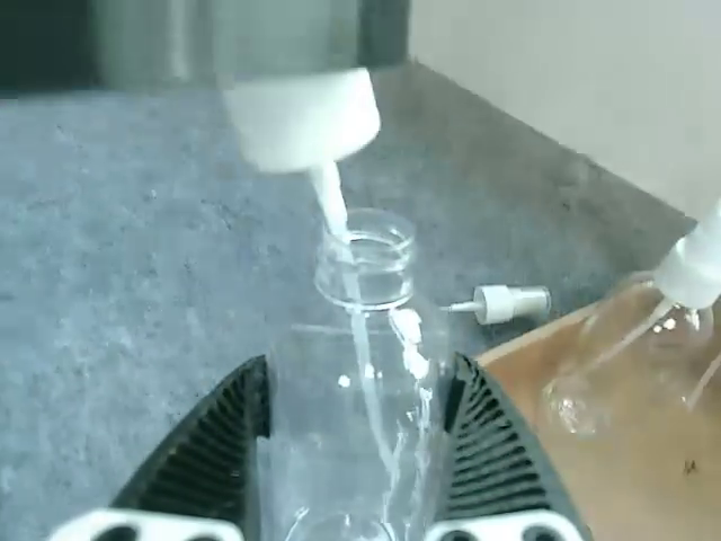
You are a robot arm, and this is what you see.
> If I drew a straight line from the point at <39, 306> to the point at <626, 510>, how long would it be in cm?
31.0
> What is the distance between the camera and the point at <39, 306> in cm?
27.2
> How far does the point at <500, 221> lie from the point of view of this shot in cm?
36.8
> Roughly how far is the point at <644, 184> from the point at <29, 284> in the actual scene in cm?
43.8
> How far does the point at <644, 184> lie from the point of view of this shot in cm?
41.4
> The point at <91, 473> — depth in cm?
21.6
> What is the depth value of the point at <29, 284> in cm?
28.2
